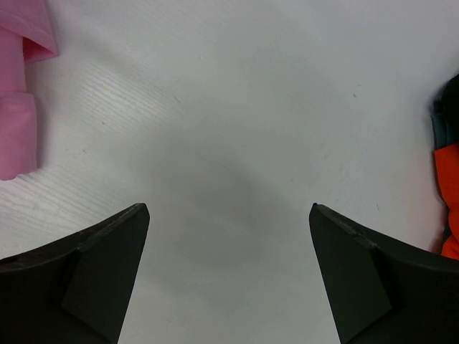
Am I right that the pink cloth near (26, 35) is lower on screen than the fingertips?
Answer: no
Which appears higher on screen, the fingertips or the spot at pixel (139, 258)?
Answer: the fingertips
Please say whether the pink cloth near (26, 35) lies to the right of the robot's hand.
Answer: no
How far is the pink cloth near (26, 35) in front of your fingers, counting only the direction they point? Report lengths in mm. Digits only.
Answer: 94
